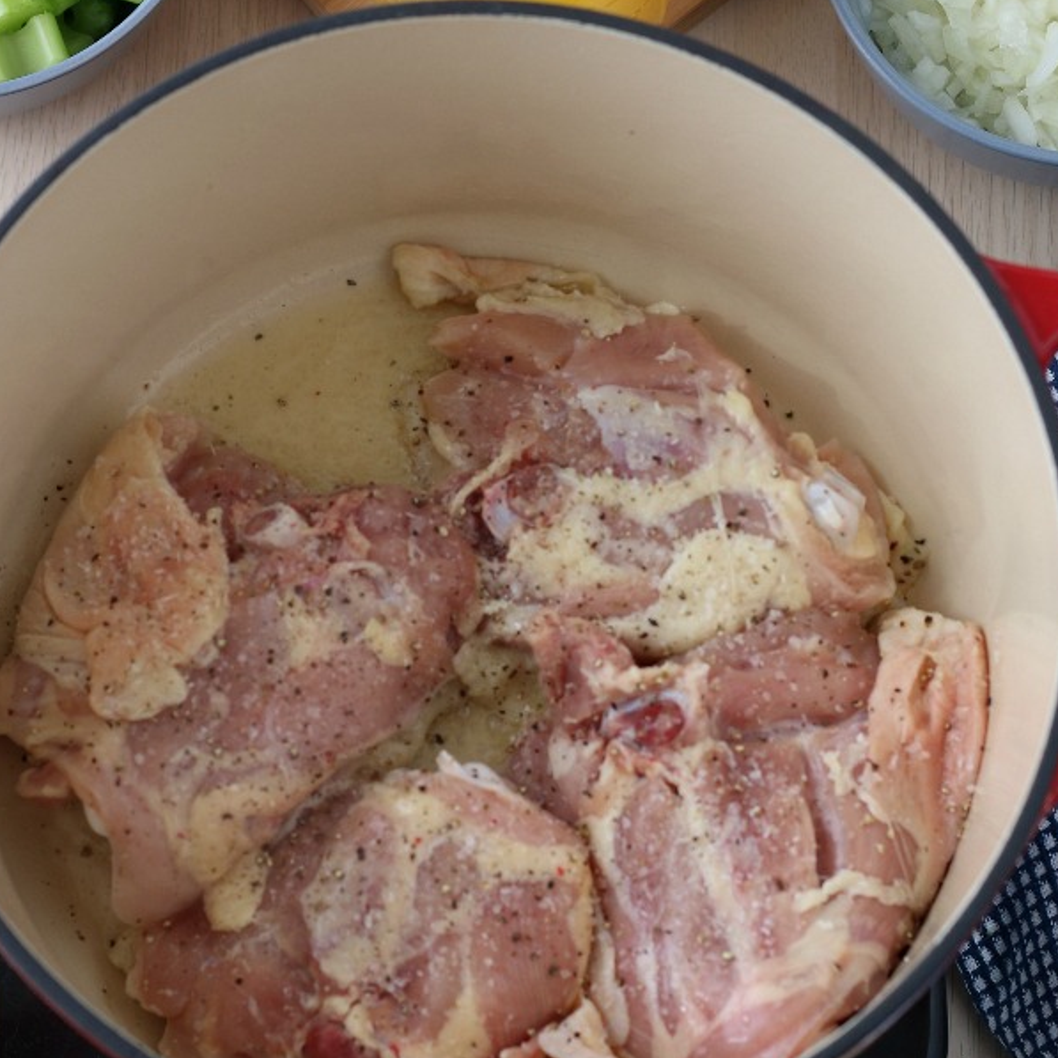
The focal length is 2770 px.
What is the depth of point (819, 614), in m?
0.699
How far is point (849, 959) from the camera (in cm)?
64.8
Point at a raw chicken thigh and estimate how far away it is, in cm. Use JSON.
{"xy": [220, 656], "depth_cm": 69.2}
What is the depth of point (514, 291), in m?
0.741
